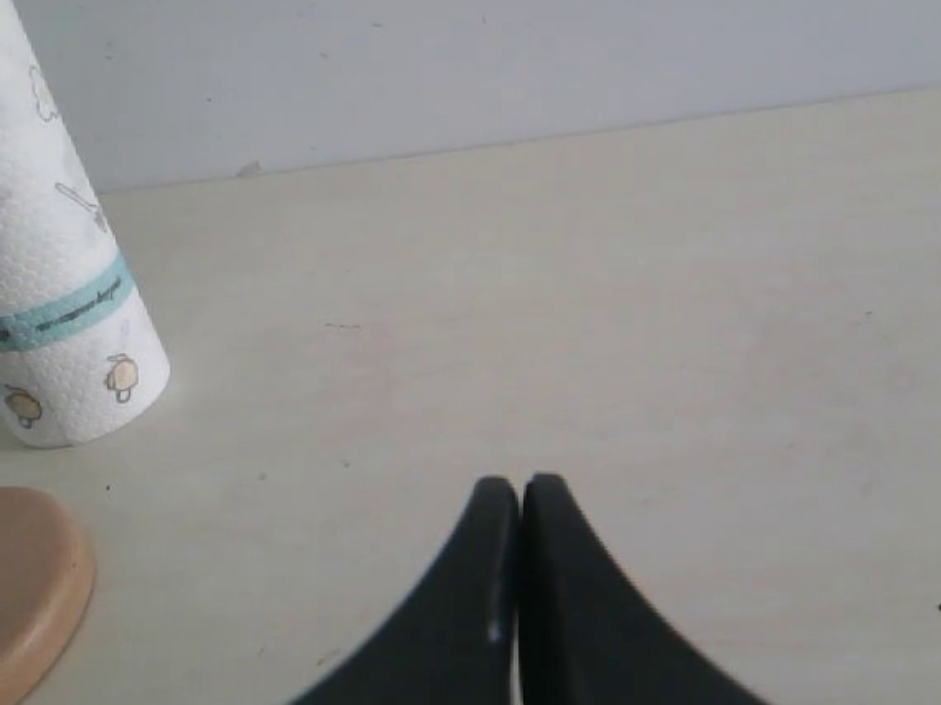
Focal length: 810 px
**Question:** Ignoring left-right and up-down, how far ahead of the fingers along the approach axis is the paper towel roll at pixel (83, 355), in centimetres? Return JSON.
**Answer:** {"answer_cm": 27}

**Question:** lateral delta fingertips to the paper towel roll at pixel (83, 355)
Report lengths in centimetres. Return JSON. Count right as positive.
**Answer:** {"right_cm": -21}

